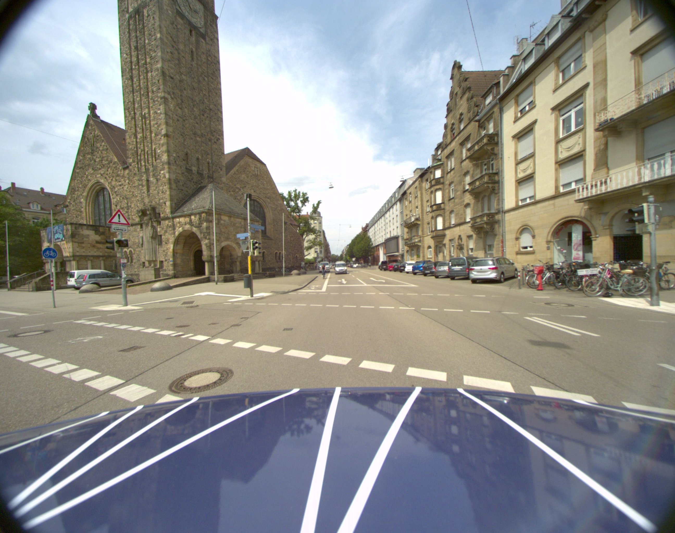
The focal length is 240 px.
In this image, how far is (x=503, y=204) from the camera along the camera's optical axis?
69.3ft

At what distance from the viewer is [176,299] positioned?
44.5ft

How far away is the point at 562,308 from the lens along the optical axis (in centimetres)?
783

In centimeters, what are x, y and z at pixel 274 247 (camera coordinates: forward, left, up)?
(4100, 1109, 371)

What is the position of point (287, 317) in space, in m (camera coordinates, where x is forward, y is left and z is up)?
(8.08, 1.73, -1.64)

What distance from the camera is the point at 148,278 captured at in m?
24.8

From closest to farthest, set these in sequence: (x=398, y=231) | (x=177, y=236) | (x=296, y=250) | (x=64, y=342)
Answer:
(x=64, y=342), (x=177, y=236), (x=296, y=250), (x=398, y=231)

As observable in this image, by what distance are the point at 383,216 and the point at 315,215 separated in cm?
2076

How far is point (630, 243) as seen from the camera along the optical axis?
1311cm

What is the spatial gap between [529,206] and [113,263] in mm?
42683

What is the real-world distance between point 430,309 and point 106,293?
22.9 metres

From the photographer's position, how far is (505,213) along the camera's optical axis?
20927 mm

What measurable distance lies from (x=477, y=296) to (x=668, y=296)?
19.3 feet

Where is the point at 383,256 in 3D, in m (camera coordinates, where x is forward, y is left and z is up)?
(76.61, -14.47, 4.09)

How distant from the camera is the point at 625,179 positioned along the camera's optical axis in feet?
38.0

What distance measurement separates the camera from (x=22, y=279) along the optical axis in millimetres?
25656

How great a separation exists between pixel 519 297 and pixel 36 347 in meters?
15.7

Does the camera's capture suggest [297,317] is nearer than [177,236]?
Yes

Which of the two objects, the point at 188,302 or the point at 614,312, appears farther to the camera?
the point at 188,302

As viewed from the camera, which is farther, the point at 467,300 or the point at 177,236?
the point at 177,236

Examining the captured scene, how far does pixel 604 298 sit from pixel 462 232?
20.8 m

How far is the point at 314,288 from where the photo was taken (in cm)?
1760

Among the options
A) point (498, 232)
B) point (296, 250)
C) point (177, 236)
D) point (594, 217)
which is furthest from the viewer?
point (296, 250)
